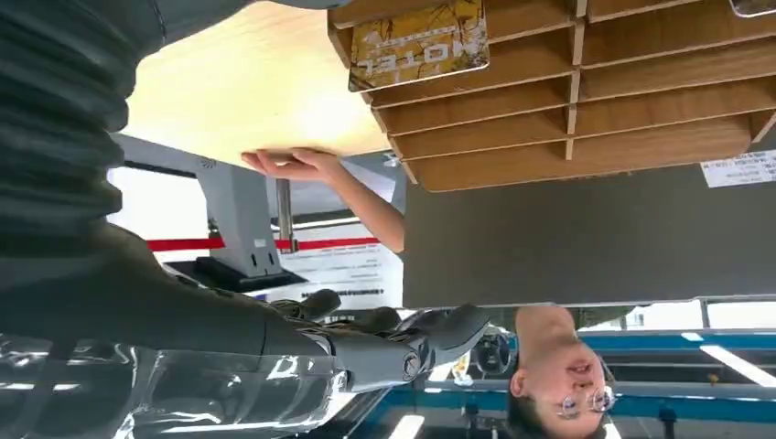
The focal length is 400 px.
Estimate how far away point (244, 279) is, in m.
1.38
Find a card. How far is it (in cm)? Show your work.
Pixel: (419, 41)
Endpoints: (348, 58), (486, 30)
Span in pixels = sqrt((486 - 348)**2 + (58 - 30)**2) = 141 px
Real span ~ 5.5 cm
Distance = focal length * real span / span in pixels = 400 * 5.5 / 141 = 15.6 cm
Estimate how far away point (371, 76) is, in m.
0.15
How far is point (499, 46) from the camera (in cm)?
19.6
